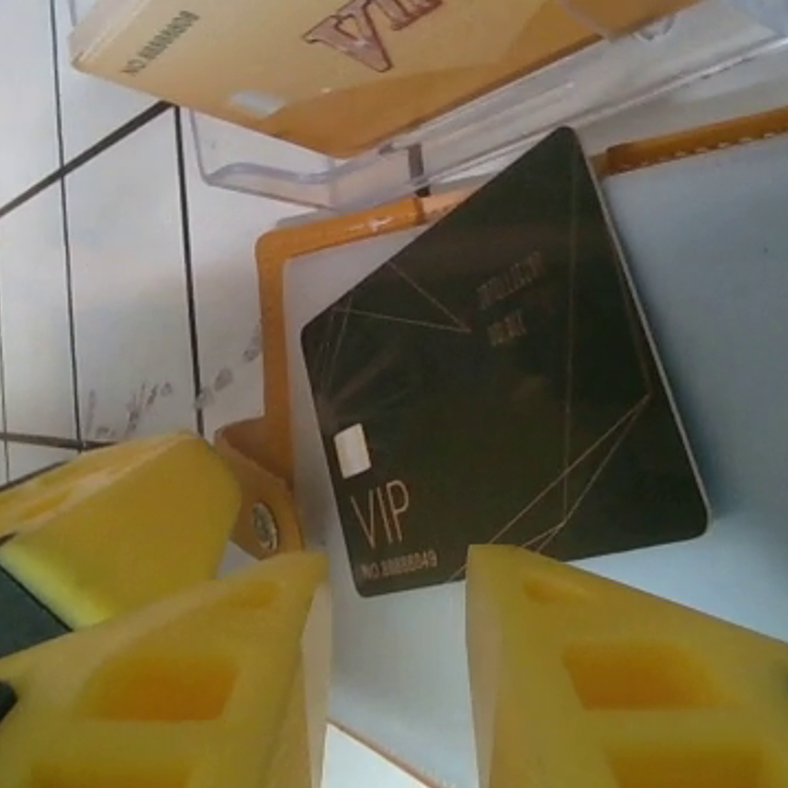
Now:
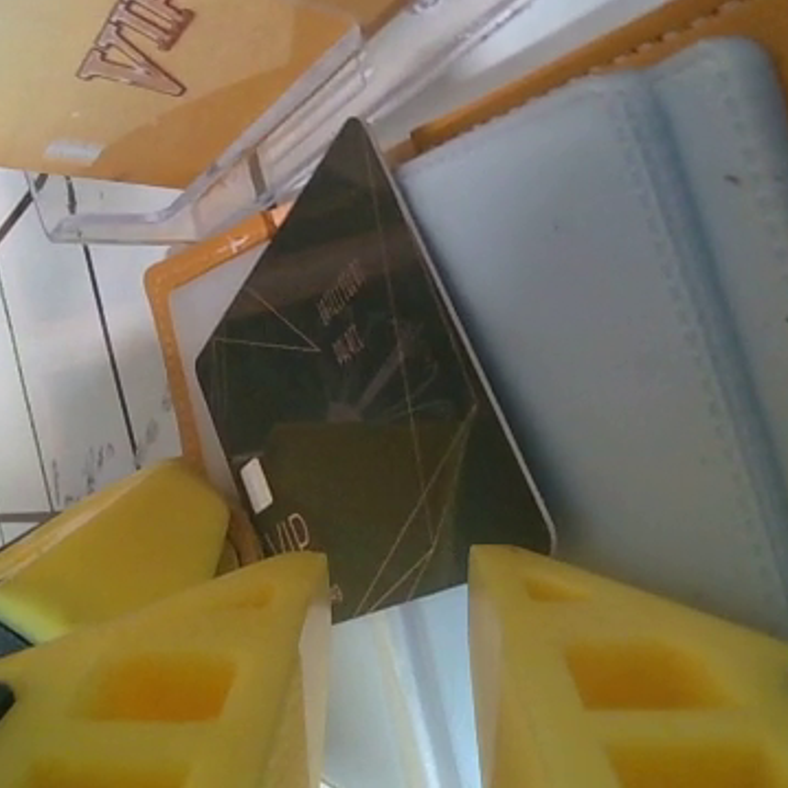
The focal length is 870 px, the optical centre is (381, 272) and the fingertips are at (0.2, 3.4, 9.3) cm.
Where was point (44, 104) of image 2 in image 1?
[257, 56]
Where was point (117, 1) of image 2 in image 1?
out of view
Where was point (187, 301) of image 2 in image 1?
[306, 270]
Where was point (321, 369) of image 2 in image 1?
[464, 349]
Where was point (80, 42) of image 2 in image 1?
[324, 9]
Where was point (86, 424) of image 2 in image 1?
[142, 361]
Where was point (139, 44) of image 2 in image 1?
[375, 20]
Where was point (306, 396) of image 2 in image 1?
[439, 372]
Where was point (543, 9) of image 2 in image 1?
[769, 60]
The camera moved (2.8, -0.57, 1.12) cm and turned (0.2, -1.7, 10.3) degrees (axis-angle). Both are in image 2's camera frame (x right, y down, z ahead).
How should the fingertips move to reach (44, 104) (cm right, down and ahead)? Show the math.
In image 1: (257, 56)
Lens distortion: small
With the camera's turn undone = (257, 56) rotated by (-0.2, 1.7, -10.3) degrees = (247, 83)
Shift in x = 247 - 44 = 203 px
Pixels from centre = 247 - 381 = -134 px
Depth = (focal length * move right - pixels from centre * move ahead) / shift = (870 * 2.8 - (-134) * 1.12) / 203 = (2436 - (-150.08)) / 203 = 2586.08 / 203 = 12.7 cm
Right of the camera = (x - centre x) * depth / focal length = (44 - 381) * 12.7 / 870 = -4.9 cm
Down from the camera = (y - centre y) * depth / focal length = (104 - 272) * 12.7 / 870 = -2.5 cm
Offset = (right, down, depth) - fingertips = (-4.9, -2.5, 12.7) - (0.2, 3.4, 9.3) = (-5.1, -5.9, 3.4) cm
Between the fingers? no
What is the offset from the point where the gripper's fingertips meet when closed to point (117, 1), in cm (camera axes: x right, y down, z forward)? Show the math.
In image 1: out of view, so can't triangulate
Depth by eye: about 10.3 cm
Right of the camera = (x - centre x) * depth / focal length = (117 - 381) * 10.3 / 870 = -3.1 cm
Down from the camera = (y - centre y) * depth / focal length = (1 - 272) * 10.3 / 870 = -3.2 cm
Offset = (right, down, depth) - fingertips = (-3.1, -3.2, 10.3) - (0.2, 3.4, 9.3) = (-3.3, -6.6, 1.0) cm
Between the fingers? no
